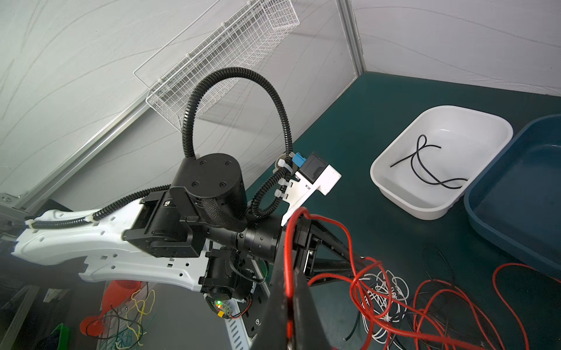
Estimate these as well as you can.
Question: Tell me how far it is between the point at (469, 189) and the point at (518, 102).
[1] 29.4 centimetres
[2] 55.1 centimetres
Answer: [1]

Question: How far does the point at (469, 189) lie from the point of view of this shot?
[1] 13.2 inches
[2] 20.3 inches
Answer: [1]

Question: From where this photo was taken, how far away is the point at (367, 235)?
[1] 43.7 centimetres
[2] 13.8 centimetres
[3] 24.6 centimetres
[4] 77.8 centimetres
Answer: [1]

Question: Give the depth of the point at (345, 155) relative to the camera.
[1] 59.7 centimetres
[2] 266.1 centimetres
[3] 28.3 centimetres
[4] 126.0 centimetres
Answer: [1]

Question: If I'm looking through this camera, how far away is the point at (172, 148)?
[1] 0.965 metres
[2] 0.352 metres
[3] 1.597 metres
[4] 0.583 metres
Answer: [4]

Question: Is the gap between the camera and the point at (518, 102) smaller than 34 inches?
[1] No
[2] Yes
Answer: [2]

